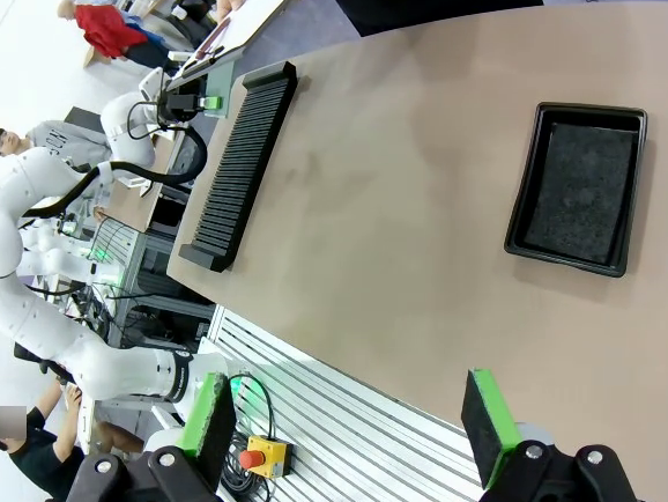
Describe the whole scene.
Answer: A gripper with green-edged jaws is above a tan tabletop that holds a black tray and a long black slotted rack. A white robot arm stands at the left, near a yellow box with a red button. People and other equipment are visible in the background.
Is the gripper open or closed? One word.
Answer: Open
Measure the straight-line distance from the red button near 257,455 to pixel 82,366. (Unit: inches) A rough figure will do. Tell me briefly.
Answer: roughly 16 in
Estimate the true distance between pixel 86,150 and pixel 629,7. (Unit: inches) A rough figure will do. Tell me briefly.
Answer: 116 in
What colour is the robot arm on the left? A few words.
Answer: Mostly white
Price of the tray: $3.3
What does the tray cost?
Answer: The tray costs $3.3.
